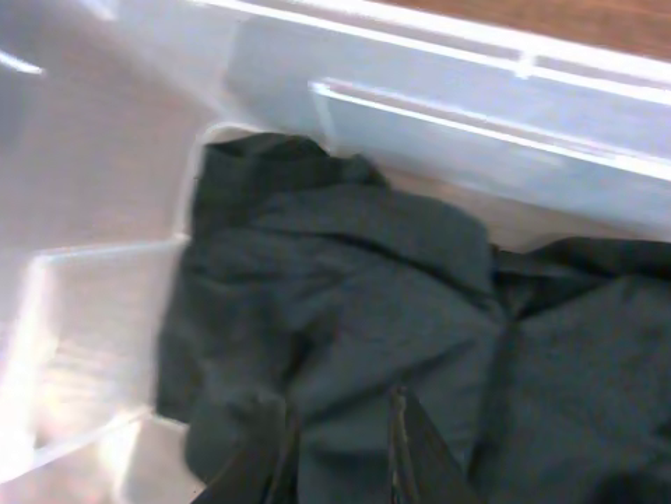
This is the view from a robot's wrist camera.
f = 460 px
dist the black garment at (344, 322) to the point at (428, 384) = 4.2 centimeters
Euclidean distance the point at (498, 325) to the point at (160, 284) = 18.5 centimeters
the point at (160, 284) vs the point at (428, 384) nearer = the point at (428, 384)
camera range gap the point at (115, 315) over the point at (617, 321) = 8.8 centimeters
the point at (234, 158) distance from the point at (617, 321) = 18.4 centimeters
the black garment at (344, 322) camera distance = 18.9 centimeters
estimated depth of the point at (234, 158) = 22.6 centimeters
